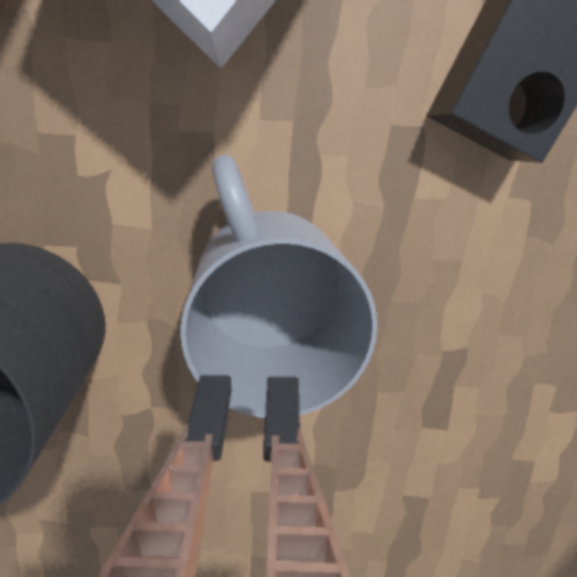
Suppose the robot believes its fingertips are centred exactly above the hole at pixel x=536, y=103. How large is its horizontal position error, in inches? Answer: 6.0 inches
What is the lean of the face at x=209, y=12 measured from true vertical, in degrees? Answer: 90°
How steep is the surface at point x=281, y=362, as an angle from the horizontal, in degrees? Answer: 90°
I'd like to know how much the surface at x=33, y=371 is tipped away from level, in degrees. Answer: 89°
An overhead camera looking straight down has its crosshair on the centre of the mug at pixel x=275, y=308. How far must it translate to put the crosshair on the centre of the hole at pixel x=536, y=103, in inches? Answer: 5.6 inches
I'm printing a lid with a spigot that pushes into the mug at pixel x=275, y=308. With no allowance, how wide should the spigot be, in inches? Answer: 2.9 inches
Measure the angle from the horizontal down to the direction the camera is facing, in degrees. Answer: 70°
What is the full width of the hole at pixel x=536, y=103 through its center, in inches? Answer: 1.0 inches
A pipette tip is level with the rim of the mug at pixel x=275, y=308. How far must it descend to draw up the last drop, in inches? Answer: 2.5 inches
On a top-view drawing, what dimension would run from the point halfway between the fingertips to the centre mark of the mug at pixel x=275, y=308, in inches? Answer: 0.5 inches
